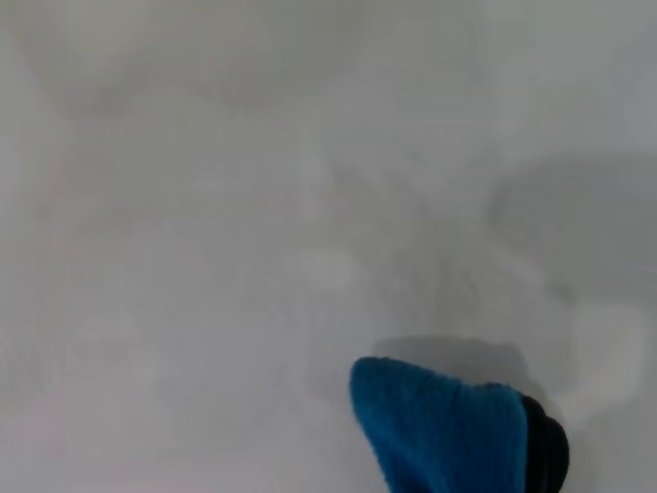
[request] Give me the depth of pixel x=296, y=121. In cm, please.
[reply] 22.6
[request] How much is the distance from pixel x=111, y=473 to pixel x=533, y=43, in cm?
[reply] 21.2
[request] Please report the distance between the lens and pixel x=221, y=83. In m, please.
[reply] 0.228
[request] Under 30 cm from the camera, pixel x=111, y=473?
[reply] yes
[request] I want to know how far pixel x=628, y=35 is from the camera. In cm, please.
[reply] 22.4
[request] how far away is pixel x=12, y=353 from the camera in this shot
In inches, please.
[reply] 8.7
